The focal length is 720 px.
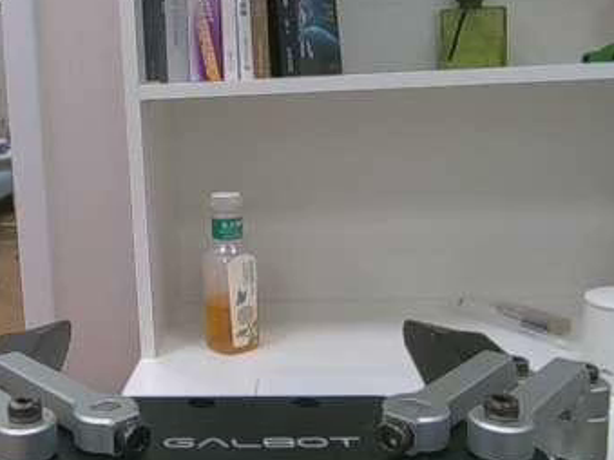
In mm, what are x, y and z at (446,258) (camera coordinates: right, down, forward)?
(209, 41, 1143)

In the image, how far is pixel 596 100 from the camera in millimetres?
1101

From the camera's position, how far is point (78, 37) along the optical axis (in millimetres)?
1061

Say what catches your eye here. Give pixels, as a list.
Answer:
- small clear green-capped bottle (229, 276)

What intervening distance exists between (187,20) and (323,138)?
30.3 cm

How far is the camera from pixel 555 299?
3.741 feet

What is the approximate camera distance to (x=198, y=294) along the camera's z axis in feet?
3.730

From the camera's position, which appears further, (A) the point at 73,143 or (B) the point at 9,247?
(B) the point at 9,247

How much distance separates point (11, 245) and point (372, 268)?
173.94 inches

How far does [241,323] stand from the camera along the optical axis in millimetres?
916

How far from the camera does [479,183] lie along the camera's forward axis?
1121mm

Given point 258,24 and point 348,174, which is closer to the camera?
point 258,24

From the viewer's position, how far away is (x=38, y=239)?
1.117 metres

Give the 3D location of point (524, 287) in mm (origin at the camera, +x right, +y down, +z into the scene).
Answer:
(326, 84, 1155)

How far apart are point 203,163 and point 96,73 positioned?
22.1 centimetres

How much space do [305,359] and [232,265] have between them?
0.482 feet

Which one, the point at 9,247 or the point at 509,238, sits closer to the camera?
the point at 509,238

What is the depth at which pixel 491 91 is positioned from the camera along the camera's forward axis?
0.931 metres
